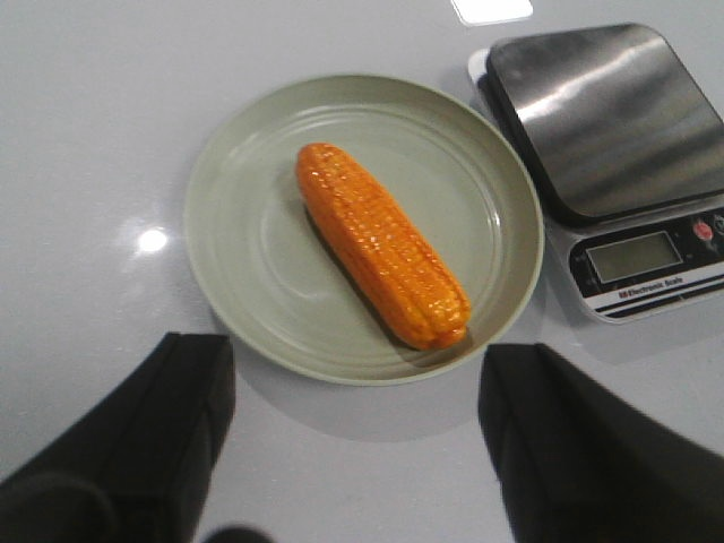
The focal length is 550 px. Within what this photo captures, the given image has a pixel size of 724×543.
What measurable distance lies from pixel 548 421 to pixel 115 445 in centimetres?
6.4

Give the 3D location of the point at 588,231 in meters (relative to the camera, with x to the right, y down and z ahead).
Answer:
(0.130, -0.009, 0.321)

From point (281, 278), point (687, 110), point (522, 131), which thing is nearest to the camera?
point (281, 278)

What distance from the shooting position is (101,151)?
1.096 ft

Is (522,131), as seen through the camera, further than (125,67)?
No

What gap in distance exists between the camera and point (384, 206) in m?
0.289

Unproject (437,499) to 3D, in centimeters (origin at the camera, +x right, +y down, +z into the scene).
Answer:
(3.6, 12.2, 27.0)

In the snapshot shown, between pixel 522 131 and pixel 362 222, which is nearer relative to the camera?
pixel 362 222

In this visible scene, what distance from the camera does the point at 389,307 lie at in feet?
0.895

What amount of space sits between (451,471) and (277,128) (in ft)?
0.711

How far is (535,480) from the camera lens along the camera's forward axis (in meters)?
0.080

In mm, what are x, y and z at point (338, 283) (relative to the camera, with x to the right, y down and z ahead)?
(-13, 20, 307)

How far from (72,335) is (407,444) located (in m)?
0.178

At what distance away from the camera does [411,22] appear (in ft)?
1.368

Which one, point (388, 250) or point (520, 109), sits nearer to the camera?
point (388, 250)

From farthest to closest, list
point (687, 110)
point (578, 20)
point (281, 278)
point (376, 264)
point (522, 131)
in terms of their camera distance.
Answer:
point (578, 20) → point (687, 110) → point (522, 131) → point (281, 278) → point (376, 264)

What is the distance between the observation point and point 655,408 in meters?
0.302

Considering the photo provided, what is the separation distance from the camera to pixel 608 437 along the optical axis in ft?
0.253

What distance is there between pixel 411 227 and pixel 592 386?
200mm

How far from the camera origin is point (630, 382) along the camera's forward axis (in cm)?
30.7

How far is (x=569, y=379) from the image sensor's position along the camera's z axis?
0.296ft

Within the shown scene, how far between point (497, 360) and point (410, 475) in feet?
0.637

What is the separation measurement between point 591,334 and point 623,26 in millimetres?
219
